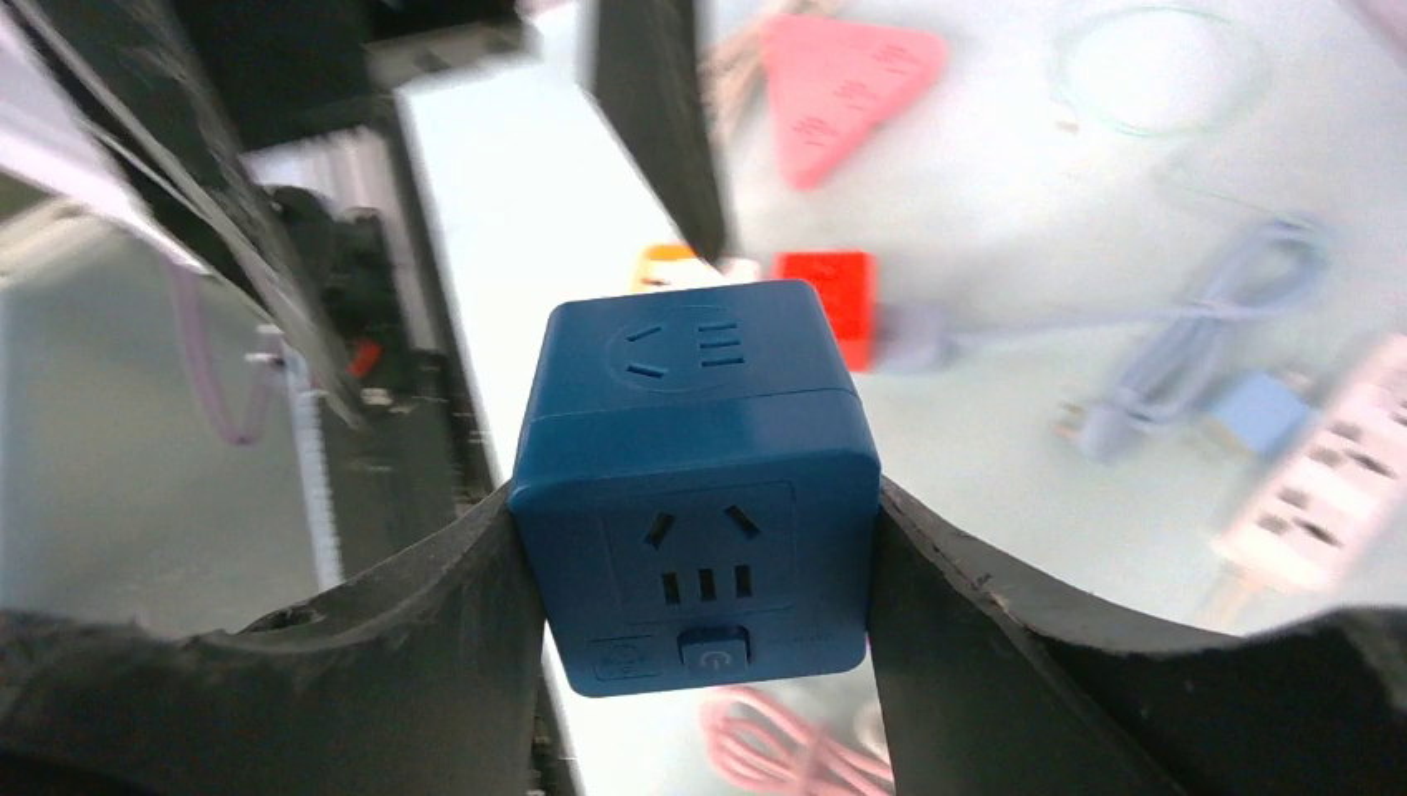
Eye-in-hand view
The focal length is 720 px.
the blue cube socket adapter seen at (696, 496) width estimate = 6 centimeters
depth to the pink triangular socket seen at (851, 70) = 54 centimeters
